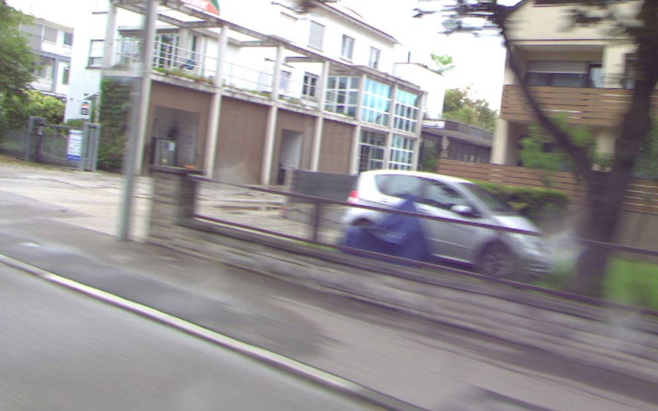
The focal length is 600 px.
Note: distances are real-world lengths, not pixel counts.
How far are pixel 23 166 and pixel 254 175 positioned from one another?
29.9 feet

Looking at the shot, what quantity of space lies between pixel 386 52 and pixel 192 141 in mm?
17620

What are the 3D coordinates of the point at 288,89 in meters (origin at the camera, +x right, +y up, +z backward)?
(-2.02, 5.89, -32.19)

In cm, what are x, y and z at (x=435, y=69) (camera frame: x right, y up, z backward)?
(784, 960, -4332)

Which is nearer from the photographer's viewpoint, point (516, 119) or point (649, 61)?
point (649, 61)

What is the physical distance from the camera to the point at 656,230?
16145 millimetres

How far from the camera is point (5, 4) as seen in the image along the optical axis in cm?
2664

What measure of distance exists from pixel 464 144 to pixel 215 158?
84.2 ft

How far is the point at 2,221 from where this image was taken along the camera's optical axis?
10.3 metres

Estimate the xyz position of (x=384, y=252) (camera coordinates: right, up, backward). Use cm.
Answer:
(71, -57, -756)

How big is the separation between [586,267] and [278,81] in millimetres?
22427

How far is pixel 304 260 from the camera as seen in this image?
7.39 m

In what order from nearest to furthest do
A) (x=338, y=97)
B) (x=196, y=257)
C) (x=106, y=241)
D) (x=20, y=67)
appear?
(x=196, y=257), (x=106, y=241), (x=20, y=67), (x=338, y=97)

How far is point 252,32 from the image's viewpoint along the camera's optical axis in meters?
30.3

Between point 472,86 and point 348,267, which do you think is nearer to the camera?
point 348,267

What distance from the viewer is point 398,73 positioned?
40.2 m

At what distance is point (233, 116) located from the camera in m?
26.8

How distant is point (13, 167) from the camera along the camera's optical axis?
21413mm

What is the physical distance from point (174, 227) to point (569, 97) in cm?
1420

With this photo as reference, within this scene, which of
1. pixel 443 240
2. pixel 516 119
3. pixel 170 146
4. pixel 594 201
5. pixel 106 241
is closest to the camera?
pixel 594 201

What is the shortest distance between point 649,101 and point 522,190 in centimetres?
1084

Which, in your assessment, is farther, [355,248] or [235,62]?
[235,62]

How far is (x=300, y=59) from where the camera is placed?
104 ft
